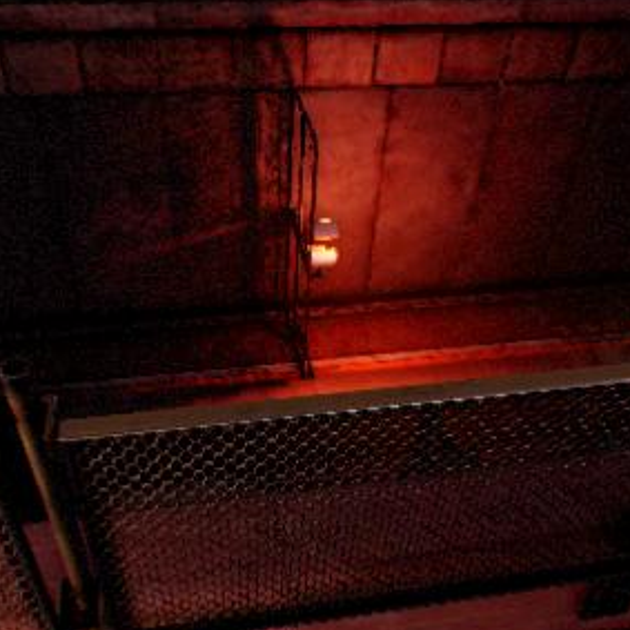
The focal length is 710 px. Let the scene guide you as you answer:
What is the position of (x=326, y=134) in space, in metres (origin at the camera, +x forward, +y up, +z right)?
(13.28, 3.22, 0.19)

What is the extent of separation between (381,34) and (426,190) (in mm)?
3231

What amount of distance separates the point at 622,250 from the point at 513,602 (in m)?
14.7

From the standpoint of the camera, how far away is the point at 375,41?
488 inches

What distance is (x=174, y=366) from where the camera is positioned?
14.2 m

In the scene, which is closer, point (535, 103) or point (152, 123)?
point (152, 123)

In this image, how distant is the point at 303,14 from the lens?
11.7 metres

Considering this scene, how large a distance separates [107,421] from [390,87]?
1208cm

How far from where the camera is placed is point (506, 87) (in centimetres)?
1343

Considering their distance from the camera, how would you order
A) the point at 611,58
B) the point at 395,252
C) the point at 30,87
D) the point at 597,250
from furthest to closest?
the point at 597,250 > the point at 395,252 > the point at 611,58 > the point at 30,87

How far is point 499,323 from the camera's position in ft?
51.8

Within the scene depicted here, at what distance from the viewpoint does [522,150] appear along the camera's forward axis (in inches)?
564

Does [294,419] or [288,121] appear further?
[288,121]

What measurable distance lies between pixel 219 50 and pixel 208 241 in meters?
3.64

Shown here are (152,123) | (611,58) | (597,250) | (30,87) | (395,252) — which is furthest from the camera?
(597,250)

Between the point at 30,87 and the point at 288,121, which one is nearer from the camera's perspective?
the point at 30,87

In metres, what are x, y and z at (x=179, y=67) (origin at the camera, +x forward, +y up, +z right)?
(12.01, 3.99, -2.22)

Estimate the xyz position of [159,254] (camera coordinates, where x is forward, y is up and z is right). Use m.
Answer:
(14.13, 1.14, -3.07)

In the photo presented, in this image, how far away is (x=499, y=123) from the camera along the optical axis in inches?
545

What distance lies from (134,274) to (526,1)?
8544 millimetres

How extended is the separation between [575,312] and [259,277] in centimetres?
716

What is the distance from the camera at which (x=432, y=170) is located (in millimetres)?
14198

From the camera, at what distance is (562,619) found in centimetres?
356
